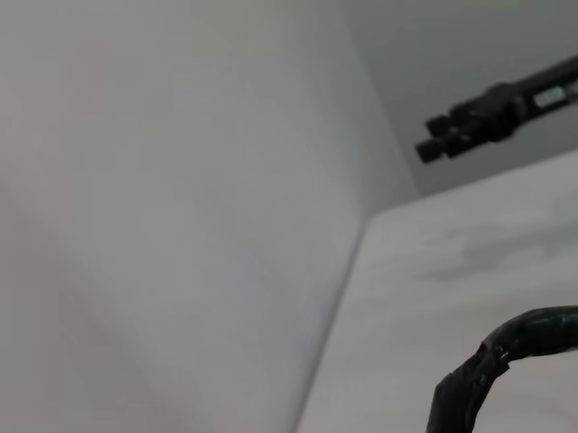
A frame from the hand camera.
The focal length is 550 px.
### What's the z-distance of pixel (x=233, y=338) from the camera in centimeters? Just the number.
47.0

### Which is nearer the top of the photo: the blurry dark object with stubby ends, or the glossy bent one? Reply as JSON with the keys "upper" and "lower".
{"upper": "blurry dark object with stubby ends", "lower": "glossy bent one"}

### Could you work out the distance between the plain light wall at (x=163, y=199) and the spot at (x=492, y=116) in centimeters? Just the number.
30.0

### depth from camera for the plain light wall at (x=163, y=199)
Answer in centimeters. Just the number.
43.3

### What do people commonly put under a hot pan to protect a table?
a trivet

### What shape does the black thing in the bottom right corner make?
a bent, elbow-like curve

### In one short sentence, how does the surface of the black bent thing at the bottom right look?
It looks shiny and wrinkled.

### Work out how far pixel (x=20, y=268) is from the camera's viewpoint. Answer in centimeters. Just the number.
30.9

